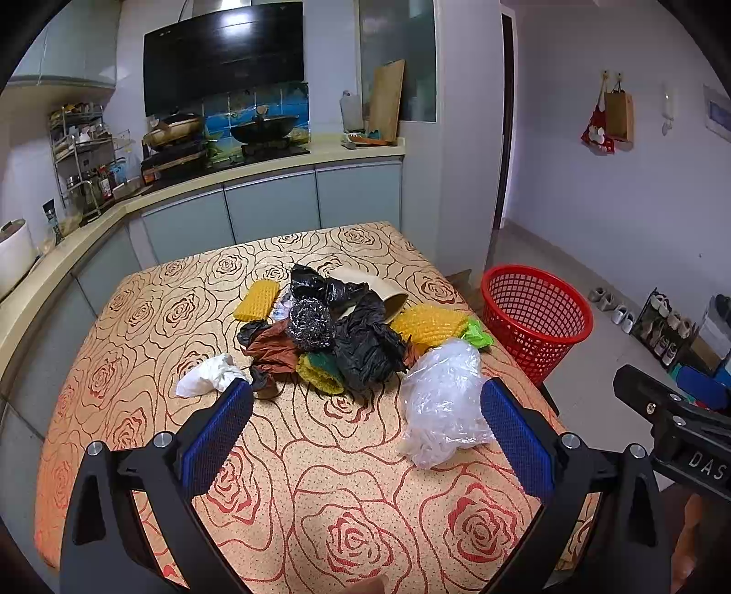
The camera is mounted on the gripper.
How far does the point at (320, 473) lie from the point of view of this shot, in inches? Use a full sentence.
The camera sees the point at (320, 473) at a depth of 7.9 in.
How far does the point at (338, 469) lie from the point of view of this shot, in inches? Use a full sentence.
The camera sees the point at (338, 469) at a depth of 8.0 in.
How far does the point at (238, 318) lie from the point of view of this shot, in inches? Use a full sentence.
The camera sees the point at (238, 318) at a depth of 14.0 in.
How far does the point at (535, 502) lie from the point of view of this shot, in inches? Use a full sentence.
The camera sees the point at (535, 502) at a depth of 6.3 in.
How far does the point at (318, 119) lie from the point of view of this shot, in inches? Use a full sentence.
The camera sees the point at (318, 119) at a depth of 52.1 in.
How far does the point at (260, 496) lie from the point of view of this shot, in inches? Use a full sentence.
The camera sees the point at (260, 496) at a depth of 7.1 in.
